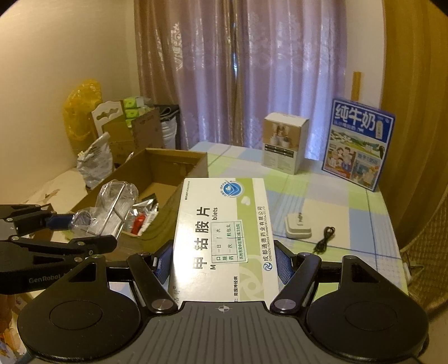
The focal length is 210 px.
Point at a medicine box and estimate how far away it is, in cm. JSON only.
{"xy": [224, 229], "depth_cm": 13.4}
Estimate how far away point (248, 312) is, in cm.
5.5
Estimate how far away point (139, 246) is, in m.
0.33
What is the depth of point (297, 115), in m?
1.47
